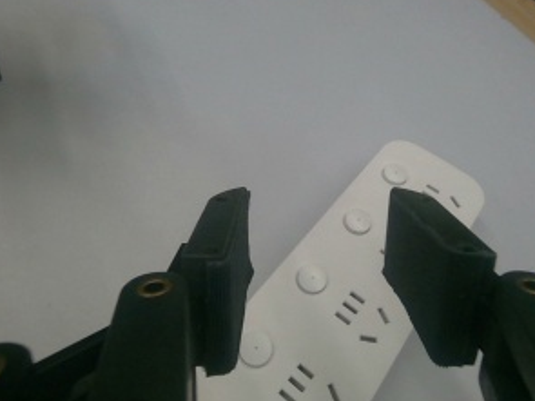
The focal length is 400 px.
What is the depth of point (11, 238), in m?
0.222
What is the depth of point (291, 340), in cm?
17.5
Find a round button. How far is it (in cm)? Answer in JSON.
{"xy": [254, 352], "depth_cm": 16.8}
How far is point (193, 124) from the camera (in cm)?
28.4
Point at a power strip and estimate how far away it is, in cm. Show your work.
Position in the image: (327, 325)
Edge pixels: (284, 260), (404, 340)
Size in pixels = sqrt((404 - 284)**2 + (340 - 260)**2) = 144 px
Physical size ~ 6.6 cm
Distance = focal length * physical size / size in pixels = 400 * 6.6 / 144 = 18.3 cm
